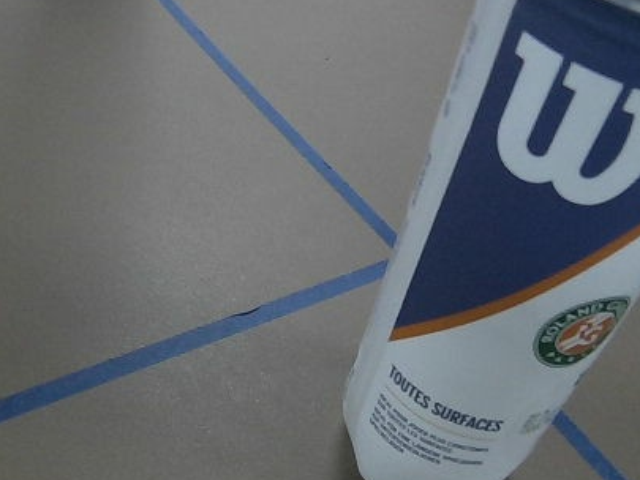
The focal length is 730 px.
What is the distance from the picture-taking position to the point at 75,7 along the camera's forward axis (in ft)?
1.674

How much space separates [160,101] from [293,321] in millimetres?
182

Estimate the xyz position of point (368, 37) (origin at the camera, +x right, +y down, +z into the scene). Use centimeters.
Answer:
(3.7, -15.2, 55.8)

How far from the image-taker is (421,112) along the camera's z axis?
0.494 metres

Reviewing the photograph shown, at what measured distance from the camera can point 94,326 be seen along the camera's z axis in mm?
320

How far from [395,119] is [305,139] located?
7.0cm

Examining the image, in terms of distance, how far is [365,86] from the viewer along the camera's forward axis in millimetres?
506

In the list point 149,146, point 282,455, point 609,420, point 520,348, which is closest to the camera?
point 520,348

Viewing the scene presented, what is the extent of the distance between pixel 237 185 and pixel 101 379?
0.471 ft

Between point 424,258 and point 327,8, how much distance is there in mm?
413

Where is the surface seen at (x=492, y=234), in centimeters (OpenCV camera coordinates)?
(4.4, -0.1, 18.6)

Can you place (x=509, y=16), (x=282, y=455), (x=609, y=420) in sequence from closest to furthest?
(x=509, y=16)
(x=282, y=455)
(x=609, y=420)

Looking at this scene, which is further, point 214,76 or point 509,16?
point 214,76

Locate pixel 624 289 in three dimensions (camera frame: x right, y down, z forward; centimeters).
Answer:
(8.0, 1.3, 19.0)

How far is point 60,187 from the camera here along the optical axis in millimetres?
380

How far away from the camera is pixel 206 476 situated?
277 mm

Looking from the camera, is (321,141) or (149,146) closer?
(149,146)

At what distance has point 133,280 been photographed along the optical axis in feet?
1.123

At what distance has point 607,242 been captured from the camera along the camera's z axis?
17.5 centimetres

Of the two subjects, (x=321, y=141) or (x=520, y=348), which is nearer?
(x=520, y=348)

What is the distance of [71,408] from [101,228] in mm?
104

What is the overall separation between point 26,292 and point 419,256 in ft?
0.642

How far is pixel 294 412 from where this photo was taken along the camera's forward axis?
30.4 cm
